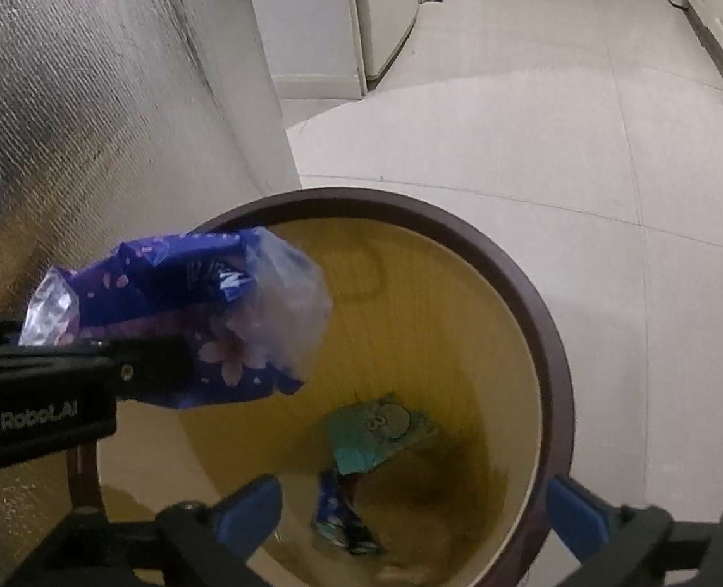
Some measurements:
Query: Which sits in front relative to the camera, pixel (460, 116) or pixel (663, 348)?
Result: Pixel (663, 348)
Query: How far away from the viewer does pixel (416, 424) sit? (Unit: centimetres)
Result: Approx. 39.6 centimeters
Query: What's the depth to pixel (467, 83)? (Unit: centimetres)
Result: Approx. 117.8 centimeters
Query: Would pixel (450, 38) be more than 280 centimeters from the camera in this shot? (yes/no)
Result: No
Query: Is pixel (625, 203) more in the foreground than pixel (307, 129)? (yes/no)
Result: Yes
